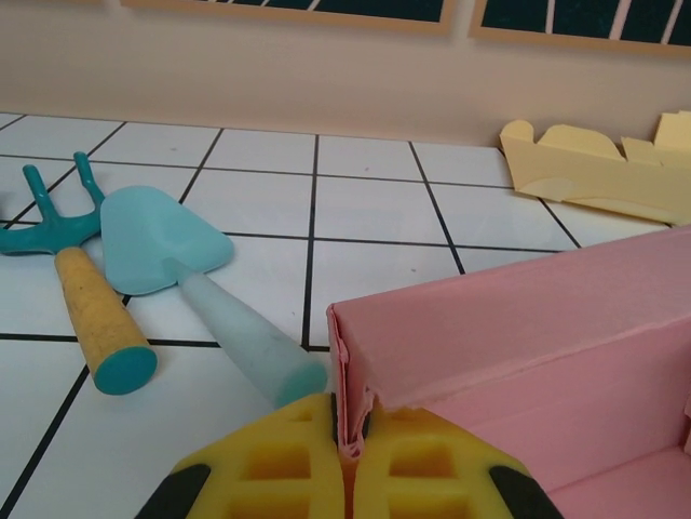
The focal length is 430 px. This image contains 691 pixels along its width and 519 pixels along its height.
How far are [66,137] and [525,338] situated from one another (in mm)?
450

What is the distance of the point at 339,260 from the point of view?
27.9 centimetres

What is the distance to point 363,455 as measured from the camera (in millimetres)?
66

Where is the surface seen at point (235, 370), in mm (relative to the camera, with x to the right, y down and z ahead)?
(-51, 51, 201)

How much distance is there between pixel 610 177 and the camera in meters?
0.42

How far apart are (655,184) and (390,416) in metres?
0.47

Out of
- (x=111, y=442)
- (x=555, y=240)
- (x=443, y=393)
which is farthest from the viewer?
(x=555, y=240)

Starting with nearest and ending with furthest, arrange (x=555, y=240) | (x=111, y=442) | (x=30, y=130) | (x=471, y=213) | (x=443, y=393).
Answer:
(x=443, y=393), (x=111, y=442), (x=555, y=240), (x=471, y=213), (x=30, y=130)

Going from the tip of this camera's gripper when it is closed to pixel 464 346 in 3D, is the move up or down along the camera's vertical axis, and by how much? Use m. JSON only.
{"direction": "up", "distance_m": 0.017}

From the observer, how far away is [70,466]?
6.27 inches

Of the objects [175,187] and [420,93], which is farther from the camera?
[420,93]

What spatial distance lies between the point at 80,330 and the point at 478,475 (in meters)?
0.19

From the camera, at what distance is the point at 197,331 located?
0.716 feet

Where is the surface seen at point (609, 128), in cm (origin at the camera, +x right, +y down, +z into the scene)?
(31.4, -15.8, 49.9)

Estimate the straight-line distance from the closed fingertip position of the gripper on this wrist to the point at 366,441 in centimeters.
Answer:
2.4

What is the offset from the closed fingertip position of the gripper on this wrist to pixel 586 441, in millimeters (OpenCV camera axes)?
(83, 28, 53)

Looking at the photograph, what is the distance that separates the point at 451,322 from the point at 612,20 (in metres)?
0.50

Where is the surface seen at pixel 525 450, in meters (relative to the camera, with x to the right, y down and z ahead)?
(0.060, 0.062, 0.139)

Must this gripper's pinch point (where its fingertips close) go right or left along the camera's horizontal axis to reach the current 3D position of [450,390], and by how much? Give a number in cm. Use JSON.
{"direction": "right", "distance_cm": 1.8}

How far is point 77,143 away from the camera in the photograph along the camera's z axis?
0.39 meters

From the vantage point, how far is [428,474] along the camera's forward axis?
7.1 centimetres

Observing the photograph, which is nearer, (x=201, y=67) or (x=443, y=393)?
(x=443, y=393)

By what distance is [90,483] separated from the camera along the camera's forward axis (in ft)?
0.51

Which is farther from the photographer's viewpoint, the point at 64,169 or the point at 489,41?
the point at 489,41

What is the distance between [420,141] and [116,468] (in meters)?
0.44

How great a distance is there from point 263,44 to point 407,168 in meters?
0.20

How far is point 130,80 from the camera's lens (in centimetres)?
45.5
